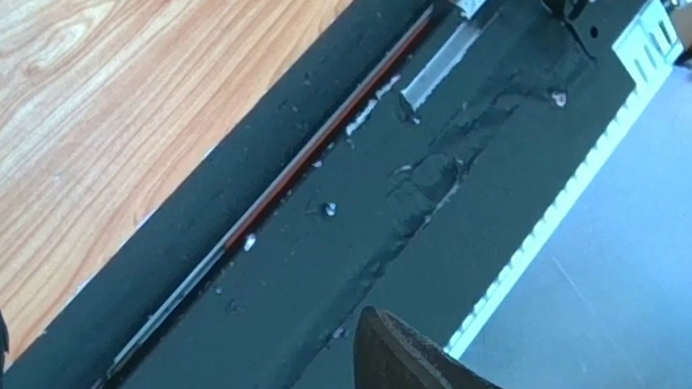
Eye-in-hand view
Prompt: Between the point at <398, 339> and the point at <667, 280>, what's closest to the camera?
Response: The point at <398, 339>.

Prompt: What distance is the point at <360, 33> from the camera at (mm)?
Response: ~406 mm.

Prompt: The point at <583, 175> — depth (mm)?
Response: ~485 mm.

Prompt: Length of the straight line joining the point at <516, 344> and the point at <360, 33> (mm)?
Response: ~181 mm.

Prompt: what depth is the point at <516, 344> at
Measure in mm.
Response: ~463 mm.

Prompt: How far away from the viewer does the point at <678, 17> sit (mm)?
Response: ~534 mm.

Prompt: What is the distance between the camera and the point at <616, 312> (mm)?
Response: ~510 mm.

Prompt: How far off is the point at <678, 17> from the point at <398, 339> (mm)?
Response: ~462 mm.

